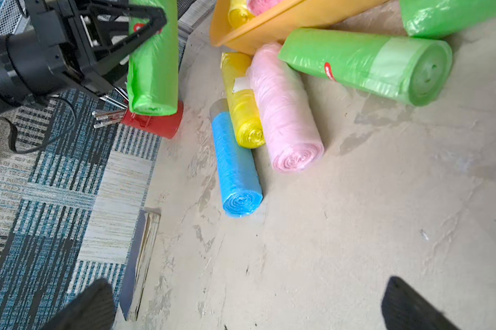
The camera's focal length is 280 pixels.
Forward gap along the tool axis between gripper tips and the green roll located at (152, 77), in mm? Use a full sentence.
Moving straight along its axis, the tool tip reaches the level of the green roll located at (152, 77) after 197 millimetres.
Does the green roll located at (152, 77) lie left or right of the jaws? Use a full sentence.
To center on the green roll located at (152, 77), the arm must translate left.
